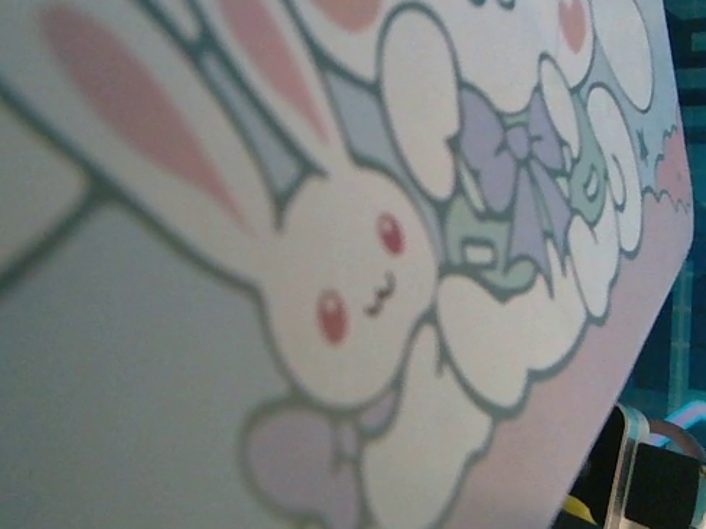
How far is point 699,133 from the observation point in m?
0.633

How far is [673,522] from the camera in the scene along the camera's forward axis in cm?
16.5

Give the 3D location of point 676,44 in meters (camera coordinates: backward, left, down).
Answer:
(-0.645, -0.364, -0.250)

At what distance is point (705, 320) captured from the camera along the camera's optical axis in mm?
619

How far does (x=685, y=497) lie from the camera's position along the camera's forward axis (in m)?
0.164

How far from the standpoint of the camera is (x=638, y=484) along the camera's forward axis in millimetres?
170

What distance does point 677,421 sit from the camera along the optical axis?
2.030 feet

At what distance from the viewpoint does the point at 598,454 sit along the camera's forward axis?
6.94 inches

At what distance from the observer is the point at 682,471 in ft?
0.545

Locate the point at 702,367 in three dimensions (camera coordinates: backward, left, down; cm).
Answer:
(-61.6, -36.4, 10.7)

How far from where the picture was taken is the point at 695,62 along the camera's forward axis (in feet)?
2.096
